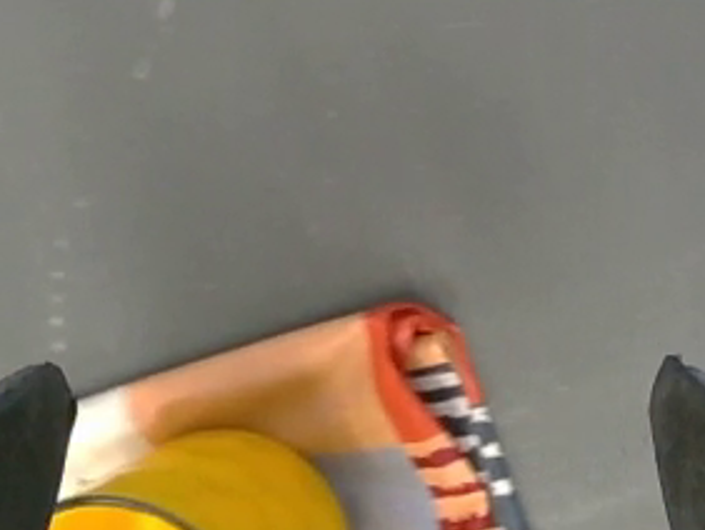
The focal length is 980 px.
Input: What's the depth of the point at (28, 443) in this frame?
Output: Around 13.3 centimetres
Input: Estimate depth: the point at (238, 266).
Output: Around 33.7 centimetres
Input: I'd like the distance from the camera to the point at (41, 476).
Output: Around 13.8 centimetres
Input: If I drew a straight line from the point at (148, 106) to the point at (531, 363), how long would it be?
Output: Around 15.7 centimetres
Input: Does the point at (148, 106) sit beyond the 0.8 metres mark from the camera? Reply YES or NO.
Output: NO
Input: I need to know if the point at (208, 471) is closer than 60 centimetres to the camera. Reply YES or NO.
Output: YES
